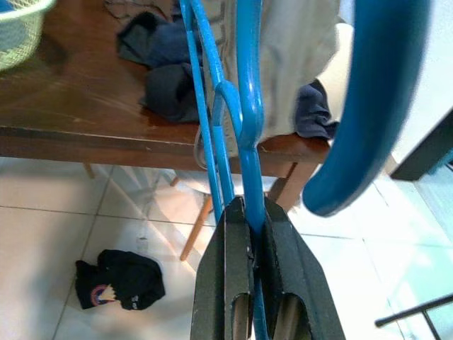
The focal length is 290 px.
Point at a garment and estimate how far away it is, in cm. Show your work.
Location: (132, 274)
Edge pixels: (76, 279), (161, 280)
Apparent size = √((161 − 76)² + (280 − 279)²) = 85 px
True size ≈ 24.5 cm
Depth = focal length × true size ÷ apparent size = 290 × 24.5 ÷ 85 = 83.6 cm
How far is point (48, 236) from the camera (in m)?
0.923
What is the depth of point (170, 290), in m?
0.895
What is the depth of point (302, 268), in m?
0.071
